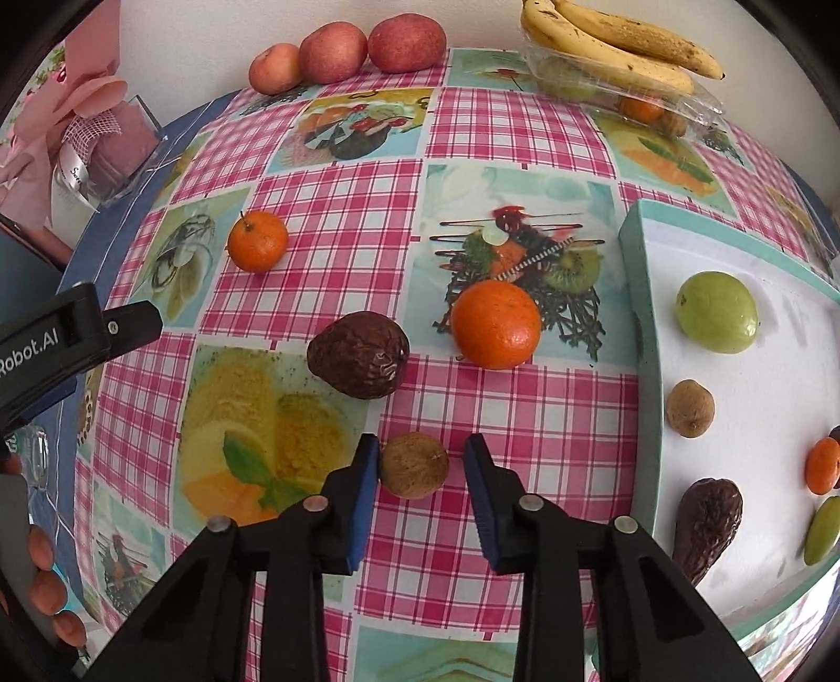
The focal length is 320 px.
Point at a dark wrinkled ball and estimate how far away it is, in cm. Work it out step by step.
Position in the image: (360, 353)
Edge pixels: (325, 329), (402, 380)
Apparent span = √((402 - 325)² + (380 - 329)²) = 92 px
Real span ≈ 3.7 cm
Distance from the camera = focal length · real span / apparent span = 320 · 3.7 / 92 = 12.9 cm
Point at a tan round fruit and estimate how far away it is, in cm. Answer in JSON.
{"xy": [415, 462], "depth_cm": 10.8}
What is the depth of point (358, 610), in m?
0.112
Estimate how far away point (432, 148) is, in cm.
17.4
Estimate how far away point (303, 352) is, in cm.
15.0
